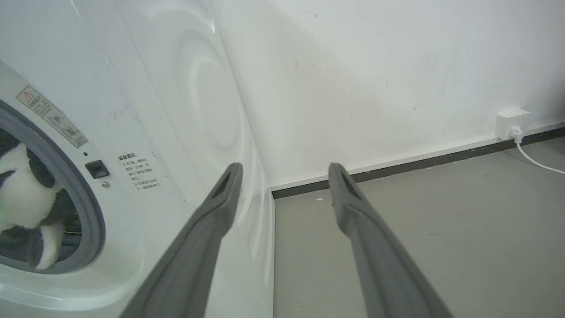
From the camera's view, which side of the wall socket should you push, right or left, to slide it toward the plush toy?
Right
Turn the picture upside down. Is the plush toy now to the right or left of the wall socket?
Right
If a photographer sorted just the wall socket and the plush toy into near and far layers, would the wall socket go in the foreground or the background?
The background
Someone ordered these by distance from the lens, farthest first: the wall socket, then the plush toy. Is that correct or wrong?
Correct
